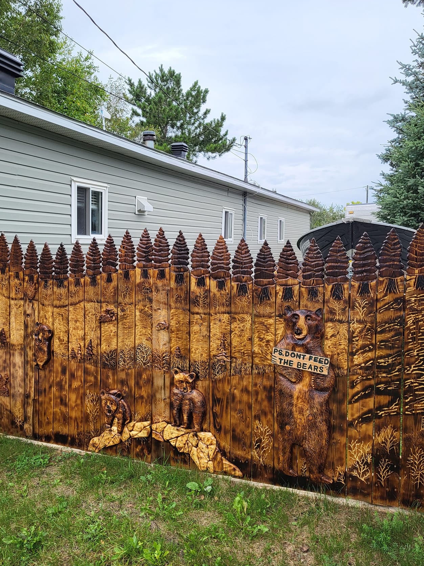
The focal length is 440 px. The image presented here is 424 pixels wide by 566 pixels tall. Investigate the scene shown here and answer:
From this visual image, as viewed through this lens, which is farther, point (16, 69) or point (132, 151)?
point (132, 151)

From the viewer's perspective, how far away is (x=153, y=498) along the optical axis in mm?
2626

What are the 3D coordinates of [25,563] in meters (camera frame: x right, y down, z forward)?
(-0.89, 1.34, 2.11)

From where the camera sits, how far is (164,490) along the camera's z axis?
269 centimetres

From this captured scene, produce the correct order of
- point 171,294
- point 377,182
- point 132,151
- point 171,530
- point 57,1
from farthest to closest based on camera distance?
point 57,1 → point 377,182 → point 132,151 → point 171,294 → point 171,530

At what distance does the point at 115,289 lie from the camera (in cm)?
313

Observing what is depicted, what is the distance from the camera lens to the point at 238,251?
274 centimetres

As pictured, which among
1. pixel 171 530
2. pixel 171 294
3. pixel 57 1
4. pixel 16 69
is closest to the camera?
pixel 171 530

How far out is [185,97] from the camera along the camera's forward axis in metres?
28.8

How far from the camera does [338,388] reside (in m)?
2.54

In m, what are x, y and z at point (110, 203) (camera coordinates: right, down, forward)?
(-1.94, -1.52, 8.32)

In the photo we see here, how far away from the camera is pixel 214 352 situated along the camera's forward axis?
2.83 m

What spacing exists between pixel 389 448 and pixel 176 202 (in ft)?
30.1

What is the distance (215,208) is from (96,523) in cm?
1149

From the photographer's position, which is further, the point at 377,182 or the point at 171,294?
the point at 377,182

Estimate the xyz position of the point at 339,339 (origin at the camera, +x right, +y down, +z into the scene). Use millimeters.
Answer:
(726, 319, 2540)

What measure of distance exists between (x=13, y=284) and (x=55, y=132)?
4117 millimetres

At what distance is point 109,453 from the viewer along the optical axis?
316cm

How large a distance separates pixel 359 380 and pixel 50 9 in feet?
91.7

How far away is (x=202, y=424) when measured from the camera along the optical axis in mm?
2852

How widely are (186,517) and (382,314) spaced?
1545 millimetres

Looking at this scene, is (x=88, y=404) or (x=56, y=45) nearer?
(x=88, y=404)

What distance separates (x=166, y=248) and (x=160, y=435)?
1.26 meters
